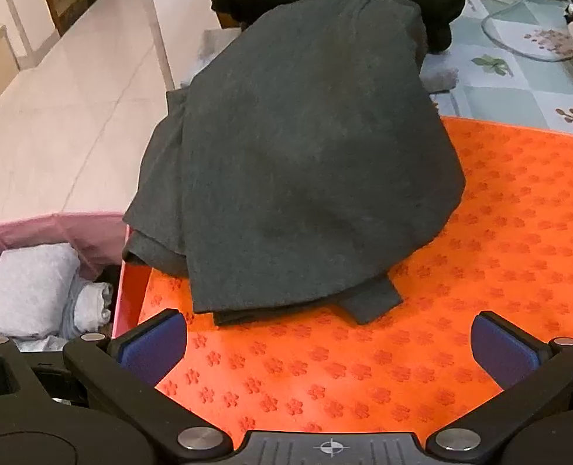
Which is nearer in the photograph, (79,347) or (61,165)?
(79,347)

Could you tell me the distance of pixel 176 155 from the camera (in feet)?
1.23

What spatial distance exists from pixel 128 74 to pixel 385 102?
2073mm

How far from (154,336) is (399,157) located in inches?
7.88

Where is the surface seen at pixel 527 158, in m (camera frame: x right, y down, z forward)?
(0.251, -0.077, 0.408)

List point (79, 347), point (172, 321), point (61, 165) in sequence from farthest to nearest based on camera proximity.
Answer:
point (61, 165)
point (172, 321)
point (79, 347)

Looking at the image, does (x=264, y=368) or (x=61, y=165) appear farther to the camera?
(x=61, y=165)

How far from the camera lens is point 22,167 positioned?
1.67 meters

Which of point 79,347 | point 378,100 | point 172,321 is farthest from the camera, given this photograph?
point 378,100

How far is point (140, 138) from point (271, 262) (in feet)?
5.06

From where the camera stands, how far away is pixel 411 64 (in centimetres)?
25.5

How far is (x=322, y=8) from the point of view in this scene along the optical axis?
1.143ft

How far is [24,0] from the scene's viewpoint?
202.0 centimetres

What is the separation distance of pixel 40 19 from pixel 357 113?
2823mm

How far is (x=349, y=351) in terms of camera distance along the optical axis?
0.31 meters

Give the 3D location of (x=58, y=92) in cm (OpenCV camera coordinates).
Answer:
(-121.1, -70.4, 200.0)

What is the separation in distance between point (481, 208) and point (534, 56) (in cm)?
33.4

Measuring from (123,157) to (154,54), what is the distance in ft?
2.63

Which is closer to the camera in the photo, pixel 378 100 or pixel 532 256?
pixel 378 100

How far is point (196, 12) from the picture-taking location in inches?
46.04

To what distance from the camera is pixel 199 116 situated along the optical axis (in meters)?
0.37

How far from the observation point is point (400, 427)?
0.888ft

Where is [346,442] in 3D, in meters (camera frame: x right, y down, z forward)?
(0.009, 0.032, 0.061)
